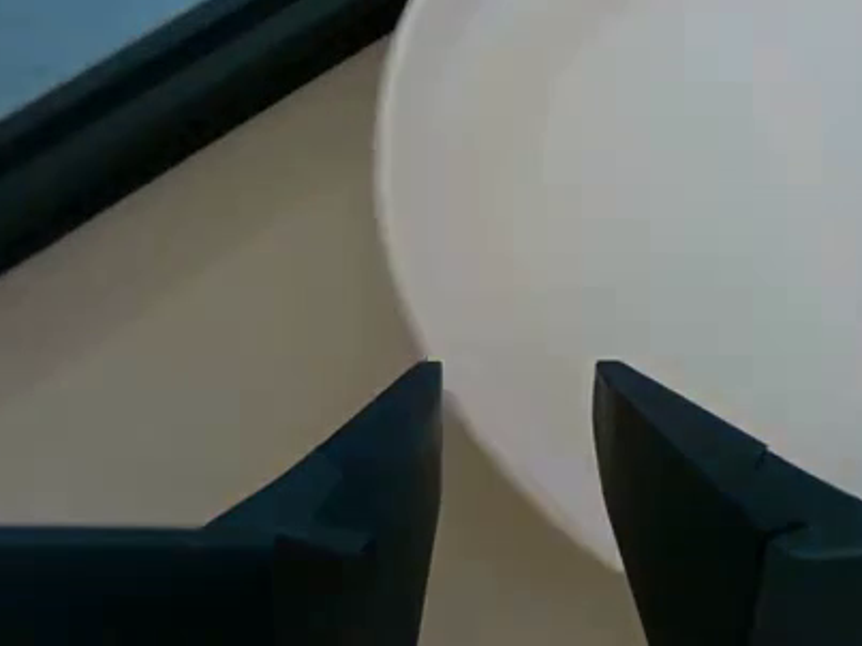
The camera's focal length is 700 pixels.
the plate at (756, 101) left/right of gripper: right
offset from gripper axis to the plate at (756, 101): right: 0.06 m, up: 0.04 m
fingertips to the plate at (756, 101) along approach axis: 0.07 m
